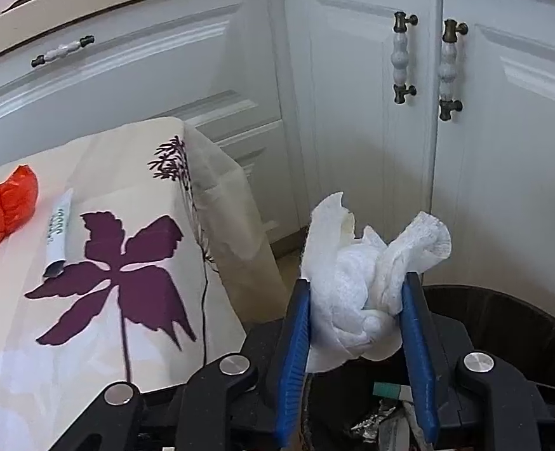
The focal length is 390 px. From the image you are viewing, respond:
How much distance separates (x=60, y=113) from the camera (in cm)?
60.2

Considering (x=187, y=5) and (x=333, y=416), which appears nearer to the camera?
(x=333, y=416)

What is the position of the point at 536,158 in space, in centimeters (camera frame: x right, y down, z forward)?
(26.1, -6.6, 32.8)

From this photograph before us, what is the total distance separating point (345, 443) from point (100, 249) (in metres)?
0.32

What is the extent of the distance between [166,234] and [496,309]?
0.33 meters

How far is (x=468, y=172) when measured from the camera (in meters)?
0.43

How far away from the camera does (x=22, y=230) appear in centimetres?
27.5

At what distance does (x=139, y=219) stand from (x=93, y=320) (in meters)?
0.09

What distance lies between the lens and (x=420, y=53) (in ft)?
1.35

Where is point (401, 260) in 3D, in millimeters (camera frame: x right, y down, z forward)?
(38, 11, 114)

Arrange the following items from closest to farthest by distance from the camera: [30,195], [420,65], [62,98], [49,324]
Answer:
[49,324] < [30,195] < [420,65] < [62,98]

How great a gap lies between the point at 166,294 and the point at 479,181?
1.256 feet

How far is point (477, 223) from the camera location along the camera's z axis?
45.3 centimetres

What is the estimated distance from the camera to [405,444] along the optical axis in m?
0.34

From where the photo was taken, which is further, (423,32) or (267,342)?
(423,32)

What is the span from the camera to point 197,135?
1.409 ft

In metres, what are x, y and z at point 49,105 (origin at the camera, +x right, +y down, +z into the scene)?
(-0.417, -0.195, 0.584)

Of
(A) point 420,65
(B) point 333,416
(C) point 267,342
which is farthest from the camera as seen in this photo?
(A) point 420,65

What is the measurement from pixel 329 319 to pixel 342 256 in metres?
0.02

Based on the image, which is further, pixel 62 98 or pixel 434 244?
pixel 62 98

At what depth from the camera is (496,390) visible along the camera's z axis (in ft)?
0.20

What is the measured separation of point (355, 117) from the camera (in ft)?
2.02

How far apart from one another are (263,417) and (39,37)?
27.09 inches
